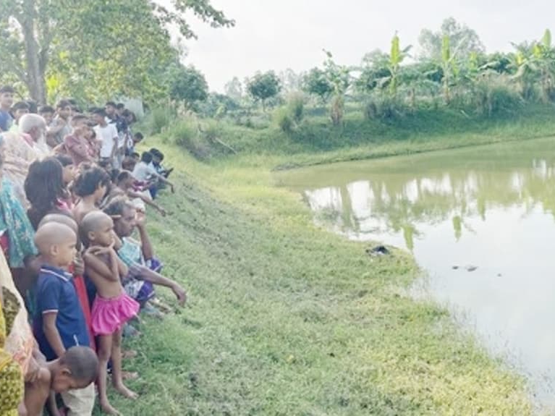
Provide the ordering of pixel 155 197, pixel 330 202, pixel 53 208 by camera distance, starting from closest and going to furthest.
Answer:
pixel 53 208
pixel 155 197
pixel 330 202

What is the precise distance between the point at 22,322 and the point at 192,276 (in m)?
4.13

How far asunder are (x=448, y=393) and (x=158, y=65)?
962cm

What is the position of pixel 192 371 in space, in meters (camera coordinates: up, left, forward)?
(-1.03, 0.53, 4.16)

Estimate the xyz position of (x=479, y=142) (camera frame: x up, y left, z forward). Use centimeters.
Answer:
(222, -681, 2200)

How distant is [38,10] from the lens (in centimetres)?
936

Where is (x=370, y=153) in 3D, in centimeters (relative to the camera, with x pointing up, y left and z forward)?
(174, -296, 2079)

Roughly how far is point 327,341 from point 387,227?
5470 mm

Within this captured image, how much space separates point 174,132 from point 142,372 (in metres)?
15.4

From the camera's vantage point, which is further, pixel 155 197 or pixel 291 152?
pixel 291 152

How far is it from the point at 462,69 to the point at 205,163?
10.8m

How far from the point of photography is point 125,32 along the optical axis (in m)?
9.85

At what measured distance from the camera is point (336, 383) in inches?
190

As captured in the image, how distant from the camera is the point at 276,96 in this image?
2709 cm

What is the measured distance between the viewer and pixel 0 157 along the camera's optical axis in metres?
2.48

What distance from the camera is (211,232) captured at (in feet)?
30.6

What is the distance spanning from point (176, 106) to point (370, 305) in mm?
16544

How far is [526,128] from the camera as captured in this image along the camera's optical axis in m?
22.8

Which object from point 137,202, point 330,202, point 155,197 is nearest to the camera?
point 137,202

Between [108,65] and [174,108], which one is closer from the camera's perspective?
[108,65]

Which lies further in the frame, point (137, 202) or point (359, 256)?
point (359, 256)

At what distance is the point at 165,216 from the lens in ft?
28.5

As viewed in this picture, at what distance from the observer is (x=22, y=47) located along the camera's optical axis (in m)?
10.2
